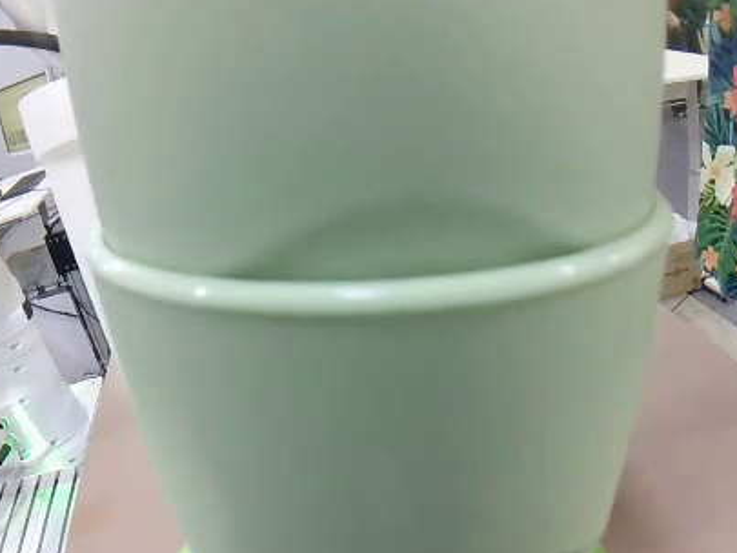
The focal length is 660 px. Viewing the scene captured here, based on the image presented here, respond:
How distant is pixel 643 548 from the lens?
14.69 inches

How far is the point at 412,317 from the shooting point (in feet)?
0.193

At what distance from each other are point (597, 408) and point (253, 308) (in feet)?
0.134

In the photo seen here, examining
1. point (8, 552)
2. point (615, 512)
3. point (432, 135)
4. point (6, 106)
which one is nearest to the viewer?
point (432, 135)

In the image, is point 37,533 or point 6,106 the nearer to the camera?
point 37,533

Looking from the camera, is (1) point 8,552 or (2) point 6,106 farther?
(2) point 6,106

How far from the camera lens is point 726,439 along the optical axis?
442 millimetres

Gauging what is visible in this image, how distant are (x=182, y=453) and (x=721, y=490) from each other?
1.457ft

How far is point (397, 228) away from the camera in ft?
0.193

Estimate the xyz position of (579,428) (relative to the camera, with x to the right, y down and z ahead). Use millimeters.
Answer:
(24, 17, 70)

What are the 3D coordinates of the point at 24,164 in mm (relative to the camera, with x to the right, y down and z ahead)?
(-1890, -645, 3220)

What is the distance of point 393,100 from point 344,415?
3.1cm

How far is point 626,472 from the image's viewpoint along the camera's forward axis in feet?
1.451

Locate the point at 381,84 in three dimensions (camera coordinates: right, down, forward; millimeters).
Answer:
(1, -16, 54)

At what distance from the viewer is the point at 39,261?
2426 millimetres

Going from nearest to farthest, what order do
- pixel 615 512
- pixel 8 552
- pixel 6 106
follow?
pixel 615 512 < pixel 8 552 < pixel 6 106

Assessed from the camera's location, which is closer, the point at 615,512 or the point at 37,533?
the point at 615,512

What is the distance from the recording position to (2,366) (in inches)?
31.13

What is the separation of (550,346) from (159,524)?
497 mm

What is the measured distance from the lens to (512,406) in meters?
0.065

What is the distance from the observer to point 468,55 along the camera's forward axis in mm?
54

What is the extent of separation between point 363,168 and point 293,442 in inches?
1.16

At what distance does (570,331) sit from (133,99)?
4.9 cm
